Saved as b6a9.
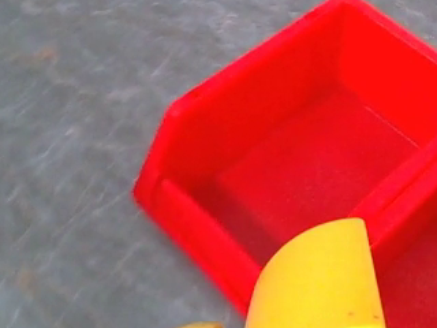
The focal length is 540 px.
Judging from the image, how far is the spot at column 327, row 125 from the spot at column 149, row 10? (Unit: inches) ~7.2 inches
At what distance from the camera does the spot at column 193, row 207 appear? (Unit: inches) ~11.6 inches
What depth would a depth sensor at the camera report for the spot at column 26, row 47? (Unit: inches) ~17.3 inches
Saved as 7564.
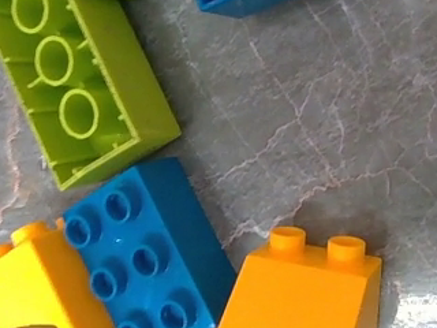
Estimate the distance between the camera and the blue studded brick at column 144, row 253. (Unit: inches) ~5.8 inches
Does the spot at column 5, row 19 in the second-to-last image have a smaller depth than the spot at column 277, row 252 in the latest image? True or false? false
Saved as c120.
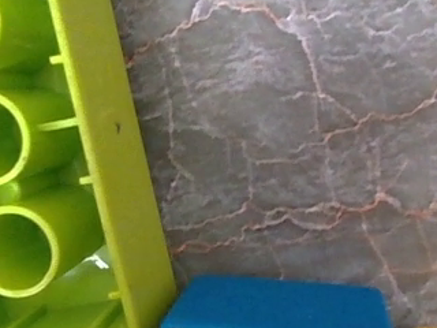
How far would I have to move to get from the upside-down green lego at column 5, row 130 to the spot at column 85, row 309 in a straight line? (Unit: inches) ~1.3 inches
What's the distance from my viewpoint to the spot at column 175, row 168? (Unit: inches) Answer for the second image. ~6.2 inches
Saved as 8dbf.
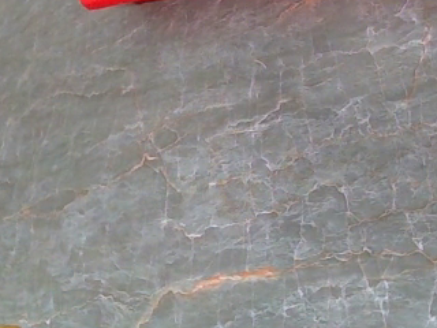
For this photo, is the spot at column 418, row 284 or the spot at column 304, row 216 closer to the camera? the spot at column 418, row 284
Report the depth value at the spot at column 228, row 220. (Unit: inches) ~11.7 inches
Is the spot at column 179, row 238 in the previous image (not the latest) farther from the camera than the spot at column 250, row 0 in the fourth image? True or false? false
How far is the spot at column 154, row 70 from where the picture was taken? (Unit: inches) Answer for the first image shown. ~16.3 inches
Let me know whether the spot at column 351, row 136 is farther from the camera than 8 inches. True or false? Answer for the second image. false
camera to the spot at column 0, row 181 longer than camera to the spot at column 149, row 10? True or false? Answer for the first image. false
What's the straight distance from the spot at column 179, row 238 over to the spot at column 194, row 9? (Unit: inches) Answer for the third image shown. ~1.6 inches
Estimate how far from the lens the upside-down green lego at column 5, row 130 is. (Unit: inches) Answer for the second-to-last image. ~3.5 inches
